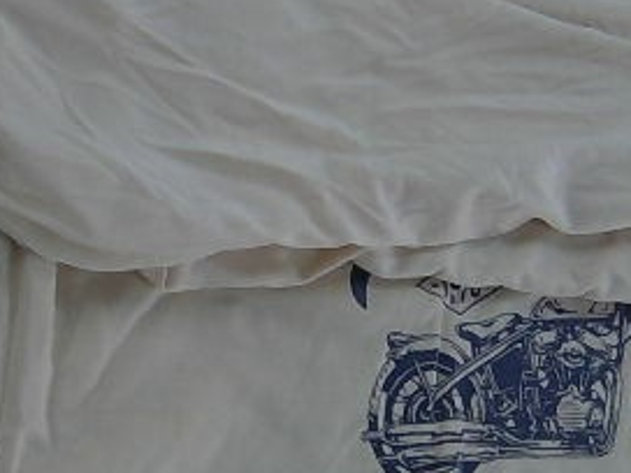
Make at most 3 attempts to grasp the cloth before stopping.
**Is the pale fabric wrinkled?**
Yes, it is wrinkled.

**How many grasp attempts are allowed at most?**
3 attempts

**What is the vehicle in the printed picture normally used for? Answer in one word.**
Riding

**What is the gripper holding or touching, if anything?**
No gripper is visible in the photo, so it can't be seen holding or touching anything.

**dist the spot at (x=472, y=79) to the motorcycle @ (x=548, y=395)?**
~12.1 centimeters

